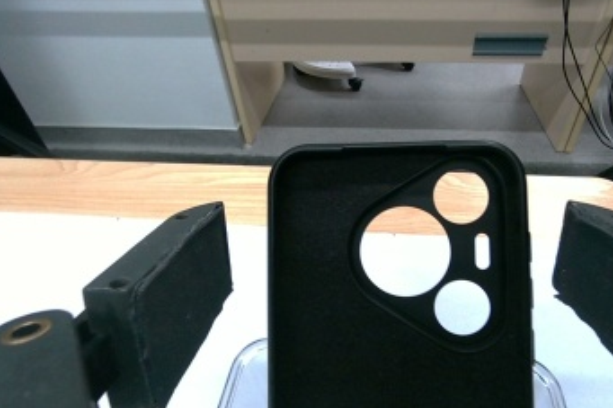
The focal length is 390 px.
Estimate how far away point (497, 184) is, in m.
0.119
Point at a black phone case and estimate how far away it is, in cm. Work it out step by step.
Location: (365, 354)
Edges: (270, 276), (529, 276)
Apparent span = 529 − 270 = 259 px
Physical span ≈ 7.8 cm
Depth = focal length × physical span / apparent span = 390 × 7.8 / 259 = 11.7 cm
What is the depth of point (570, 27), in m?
1.119
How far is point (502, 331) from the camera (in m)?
0.117
